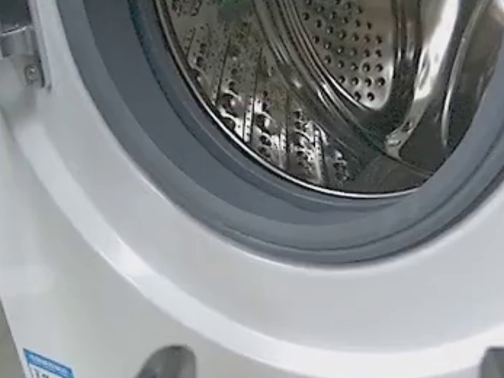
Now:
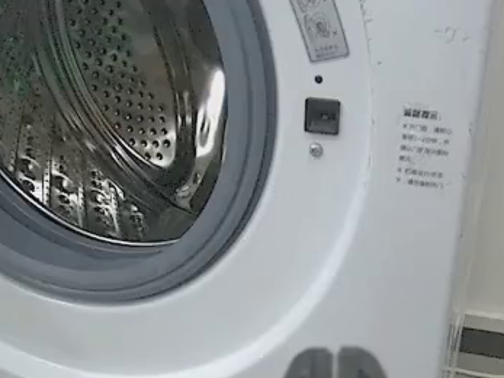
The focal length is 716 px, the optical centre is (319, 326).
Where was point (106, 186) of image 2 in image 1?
[310, 129]
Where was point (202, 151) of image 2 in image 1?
[420, 94]
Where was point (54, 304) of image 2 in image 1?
[253, 260]
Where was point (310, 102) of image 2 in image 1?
out of view
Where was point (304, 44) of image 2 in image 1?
out of view
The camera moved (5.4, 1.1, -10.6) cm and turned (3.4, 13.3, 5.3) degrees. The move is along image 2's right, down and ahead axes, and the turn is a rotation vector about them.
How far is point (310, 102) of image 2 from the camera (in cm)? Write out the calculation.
In image 1: out of view, so can't triangulate
Depth by eye ~ 44.4 cm
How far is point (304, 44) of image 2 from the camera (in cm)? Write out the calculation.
In image 1: out of view, so can't triangulate
Depth by eye ~ 43.0 cm
